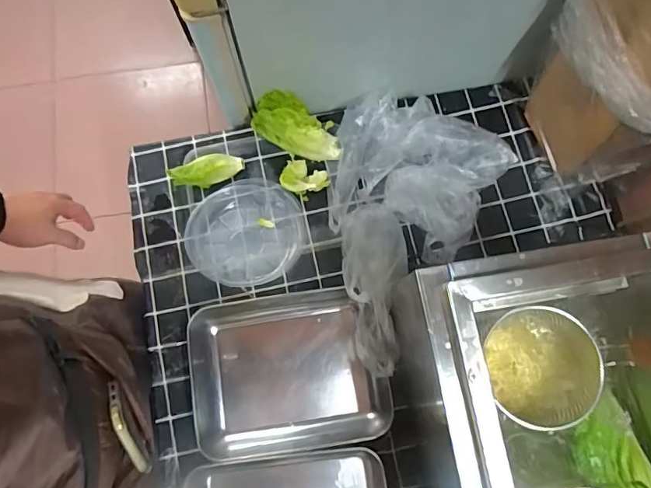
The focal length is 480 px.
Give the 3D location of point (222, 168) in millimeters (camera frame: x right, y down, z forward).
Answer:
(-150, -110, 687)

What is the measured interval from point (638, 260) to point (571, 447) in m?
0.201

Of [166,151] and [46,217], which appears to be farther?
[166,151]

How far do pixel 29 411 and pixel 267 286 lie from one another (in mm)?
389

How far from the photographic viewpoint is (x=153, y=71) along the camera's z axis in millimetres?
1491

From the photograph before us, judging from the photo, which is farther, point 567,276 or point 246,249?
point 246,249

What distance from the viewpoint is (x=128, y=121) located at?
63.48 inches

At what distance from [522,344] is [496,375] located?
0.045 metres

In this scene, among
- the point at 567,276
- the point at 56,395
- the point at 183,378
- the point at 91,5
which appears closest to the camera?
the point at 56,395

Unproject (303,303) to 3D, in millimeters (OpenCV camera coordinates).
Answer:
(-30, 82, 662)

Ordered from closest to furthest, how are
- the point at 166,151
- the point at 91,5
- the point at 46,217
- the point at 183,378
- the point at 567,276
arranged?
1. the point at 567,276
2. the point at 46,217
3. the point at 183,378
4. the point at 166,151
5. the point at 91,5

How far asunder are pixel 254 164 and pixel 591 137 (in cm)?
45.6

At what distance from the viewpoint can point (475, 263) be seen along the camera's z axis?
1.471 ft

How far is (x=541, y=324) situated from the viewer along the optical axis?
0.515m

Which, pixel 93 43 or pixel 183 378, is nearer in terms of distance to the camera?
pixel 183 378

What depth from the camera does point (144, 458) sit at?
44.7cm

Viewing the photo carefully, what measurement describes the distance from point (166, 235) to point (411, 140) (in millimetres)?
383

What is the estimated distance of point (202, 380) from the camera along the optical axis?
0.653m

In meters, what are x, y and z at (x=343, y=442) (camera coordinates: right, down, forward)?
(0.022, 0.249, 0.601)

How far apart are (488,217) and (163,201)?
48.5 centimetres

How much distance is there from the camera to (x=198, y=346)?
2.184 feet

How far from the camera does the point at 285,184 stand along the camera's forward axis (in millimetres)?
683

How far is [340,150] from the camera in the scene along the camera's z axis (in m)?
0.699
